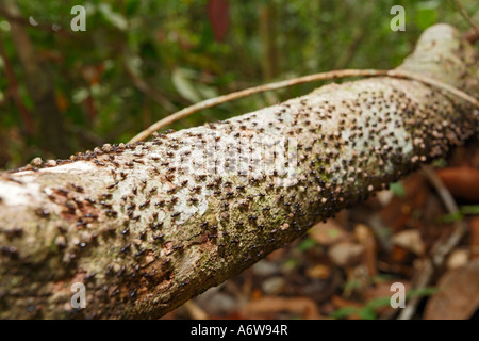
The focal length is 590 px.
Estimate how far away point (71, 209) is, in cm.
34.9
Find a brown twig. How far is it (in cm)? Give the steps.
Location: (439, 245)
Edge pixels: (409, 319), (448, 190)
Size in the image = √((448 - 409)² + (319 - 190)²) = 135 px
Actual size ≈ 15.3 cm
Distance from the camera = focal length · actual size / size in the image = 590 · 15.3 / 135 = 66.9 cm
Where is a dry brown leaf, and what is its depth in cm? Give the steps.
Location: (281, 306)
Edge pixels: (242, 308), (316, 307)
Size in the image = √((316 - 242)² + (308 - 307)²) = 74 px
Actual size ≈ 8.3 cm
Distance from the camera = focal length · actual size / size in the image = 590 · 8.3 / 74 = 66.2 cm
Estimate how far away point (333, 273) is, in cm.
71.5
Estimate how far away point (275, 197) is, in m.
0.40
